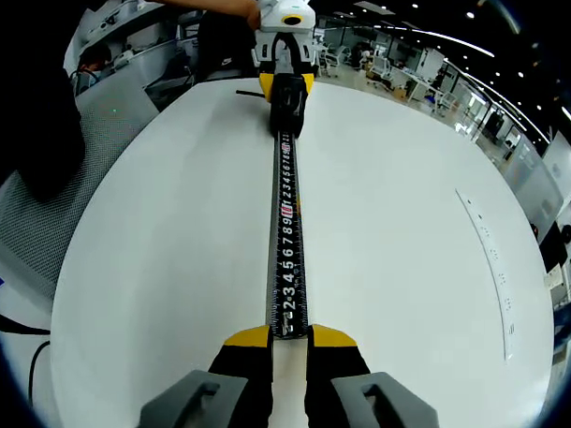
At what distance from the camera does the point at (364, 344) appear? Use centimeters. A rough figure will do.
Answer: 12
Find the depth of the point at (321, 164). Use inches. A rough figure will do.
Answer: 9
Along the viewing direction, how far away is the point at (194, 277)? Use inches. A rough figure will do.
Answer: 6
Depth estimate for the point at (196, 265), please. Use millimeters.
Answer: 146
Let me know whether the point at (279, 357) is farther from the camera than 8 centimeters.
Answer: Yep
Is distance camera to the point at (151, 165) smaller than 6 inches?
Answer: Nope
